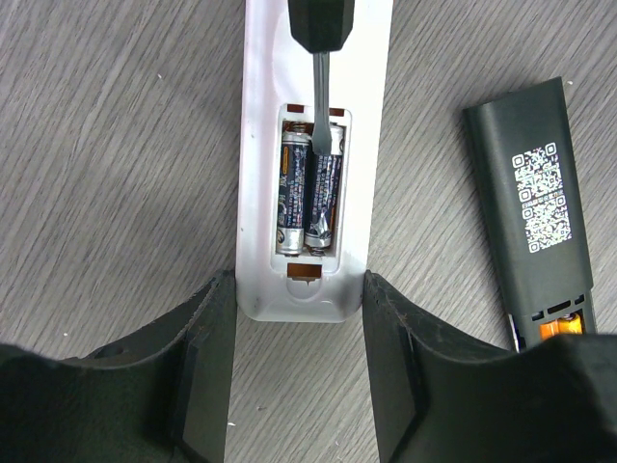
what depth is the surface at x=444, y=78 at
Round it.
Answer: approximately 6 in
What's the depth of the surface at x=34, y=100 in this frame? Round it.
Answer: approximately 5 in
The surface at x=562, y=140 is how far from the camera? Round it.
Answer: approximately 6 in
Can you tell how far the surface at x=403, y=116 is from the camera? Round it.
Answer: approximately 6 in
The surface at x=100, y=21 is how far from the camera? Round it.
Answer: approximately 5 in
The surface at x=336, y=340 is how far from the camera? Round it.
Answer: approximately 3 in
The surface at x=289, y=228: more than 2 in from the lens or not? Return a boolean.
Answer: true
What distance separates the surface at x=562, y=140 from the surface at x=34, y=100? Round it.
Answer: approximately 8 in
